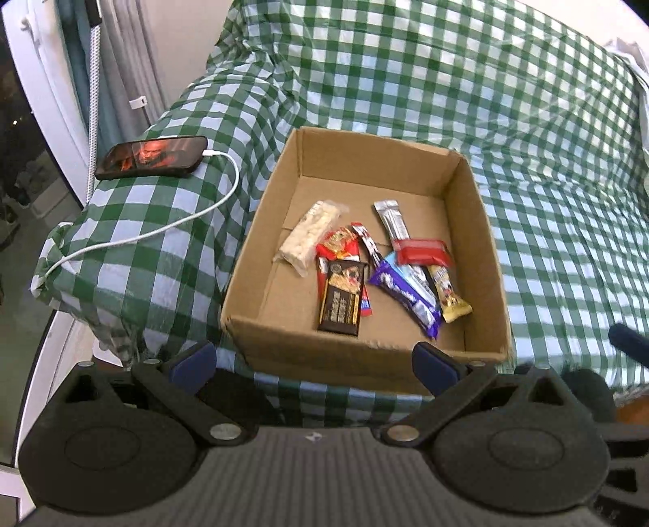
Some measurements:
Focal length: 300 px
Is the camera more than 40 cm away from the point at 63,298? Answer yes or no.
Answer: no
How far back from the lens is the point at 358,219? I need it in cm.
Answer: 46.6 cm
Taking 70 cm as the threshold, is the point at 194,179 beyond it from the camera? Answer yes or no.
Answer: no
